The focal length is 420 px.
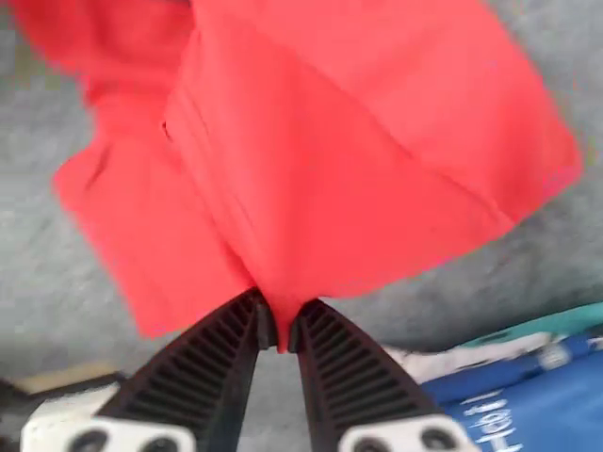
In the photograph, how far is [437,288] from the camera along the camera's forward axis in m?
0.259

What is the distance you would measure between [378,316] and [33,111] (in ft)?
0.718

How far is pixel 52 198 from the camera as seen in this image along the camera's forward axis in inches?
8.93

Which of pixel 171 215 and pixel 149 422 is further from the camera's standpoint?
pixel 171 215

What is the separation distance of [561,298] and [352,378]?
0.750 feet

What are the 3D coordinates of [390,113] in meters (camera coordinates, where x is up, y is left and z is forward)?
(0.056, -0.039, 0.209)

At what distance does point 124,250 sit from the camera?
234 millimetres

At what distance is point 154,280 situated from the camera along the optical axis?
235 millimetres

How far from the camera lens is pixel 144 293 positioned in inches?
9.38

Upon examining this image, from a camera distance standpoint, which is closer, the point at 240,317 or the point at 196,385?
the point at 196,385

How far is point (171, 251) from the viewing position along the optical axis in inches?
9.11

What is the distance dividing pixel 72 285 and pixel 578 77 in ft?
0.986

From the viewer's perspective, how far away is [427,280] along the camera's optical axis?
0.256 meters

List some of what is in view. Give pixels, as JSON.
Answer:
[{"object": "red shirt", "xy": [359, 169]}]

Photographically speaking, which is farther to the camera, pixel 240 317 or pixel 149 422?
pixel 240 317

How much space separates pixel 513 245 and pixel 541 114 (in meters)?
0.077

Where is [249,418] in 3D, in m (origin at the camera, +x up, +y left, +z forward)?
(-0.127, 0.041, 0.282)

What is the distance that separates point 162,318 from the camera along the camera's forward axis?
0.241 metres
